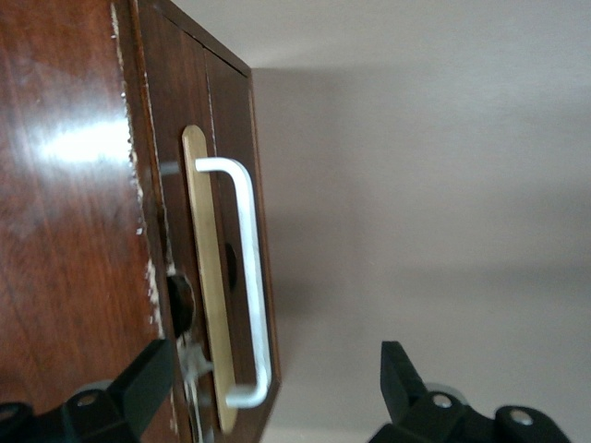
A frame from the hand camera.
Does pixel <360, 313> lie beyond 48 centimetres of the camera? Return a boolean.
false
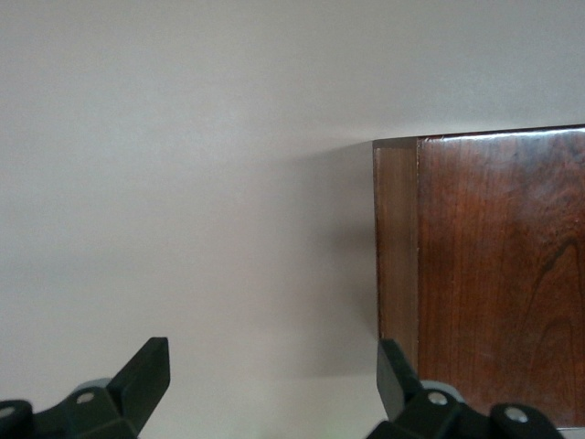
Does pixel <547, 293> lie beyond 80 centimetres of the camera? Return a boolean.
false
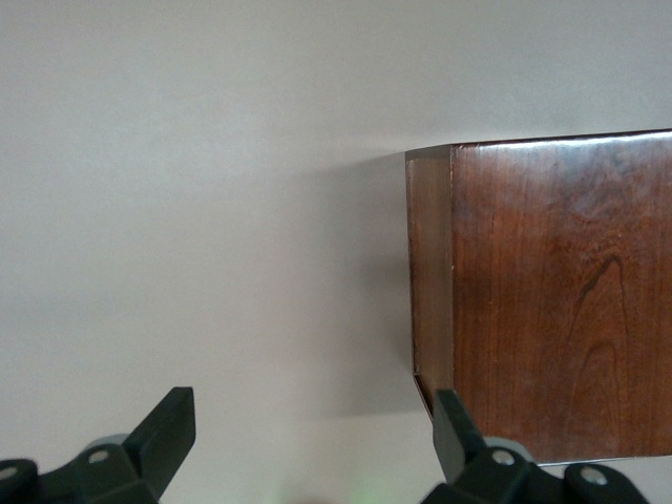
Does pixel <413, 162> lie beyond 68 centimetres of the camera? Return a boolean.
false
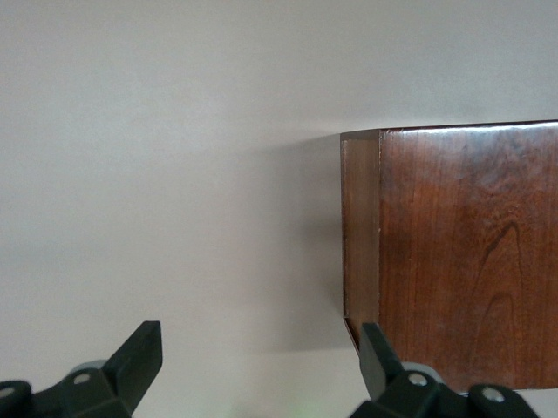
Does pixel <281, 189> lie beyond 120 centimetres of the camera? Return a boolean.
false
